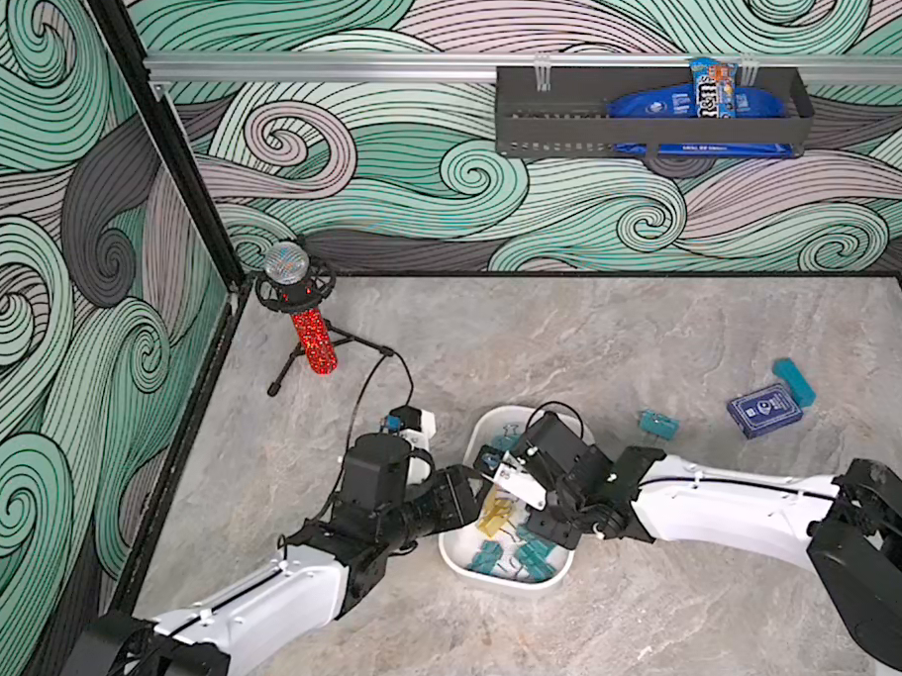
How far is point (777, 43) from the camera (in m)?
0.96
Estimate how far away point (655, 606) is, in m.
0.88
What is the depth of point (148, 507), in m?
1.01
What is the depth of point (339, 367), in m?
1.11
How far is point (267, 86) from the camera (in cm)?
101.3
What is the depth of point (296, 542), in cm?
64.2
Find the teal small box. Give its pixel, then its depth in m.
(801, 390), 1.066 m
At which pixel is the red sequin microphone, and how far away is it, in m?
(293, 283), 0.876 m
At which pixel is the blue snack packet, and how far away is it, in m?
(714, 80), 0.921 m
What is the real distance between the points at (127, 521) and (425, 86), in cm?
72.1
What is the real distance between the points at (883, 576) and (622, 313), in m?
0.74
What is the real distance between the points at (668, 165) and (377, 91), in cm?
45.2
